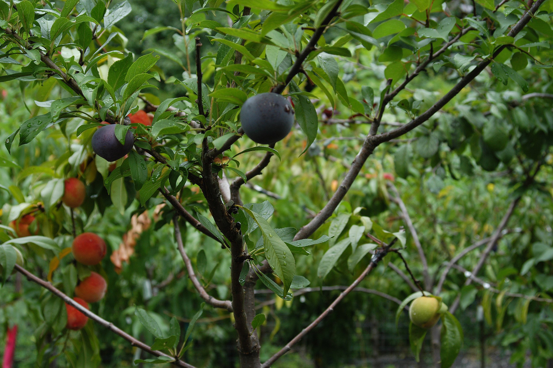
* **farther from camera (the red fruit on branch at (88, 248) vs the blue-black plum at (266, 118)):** the red fruit on branch
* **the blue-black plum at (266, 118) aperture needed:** 0.050 metres
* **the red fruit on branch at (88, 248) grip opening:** 0.056 metres
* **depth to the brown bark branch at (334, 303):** 0.813 metres
